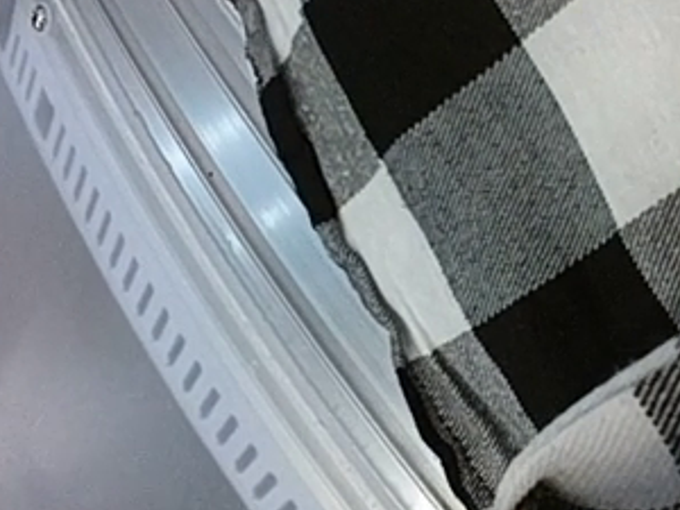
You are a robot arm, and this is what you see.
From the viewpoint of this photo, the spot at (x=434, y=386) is 175mm away.
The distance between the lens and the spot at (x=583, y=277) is 138mm.
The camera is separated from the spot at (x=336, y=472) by 221mm.
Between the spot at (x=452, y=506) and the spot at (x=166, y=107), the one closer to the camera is the spot at (x=452, y=506).
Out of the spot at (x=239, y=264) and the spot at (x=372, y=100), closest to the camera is the spot at (x=372, y=100).
